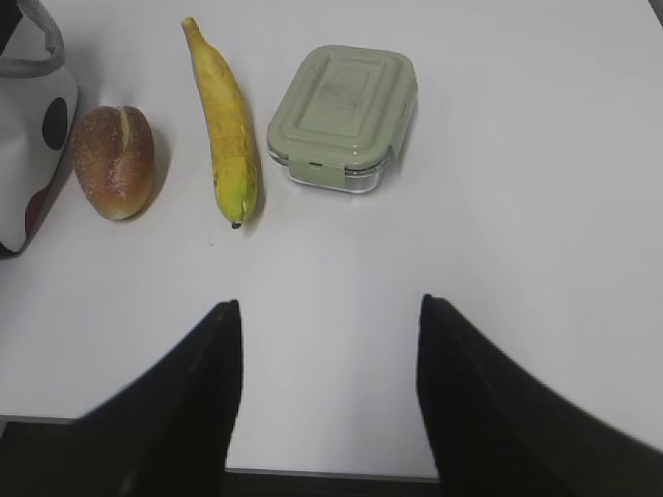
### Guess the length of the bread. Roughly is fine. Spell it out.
Ninety-seven millimetres.

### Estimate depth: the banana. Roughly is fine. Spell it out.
Four hundred sixty-two millimetres.

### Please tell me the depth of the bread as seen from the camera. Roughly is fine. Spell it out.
Four hundred twenty millimetres.

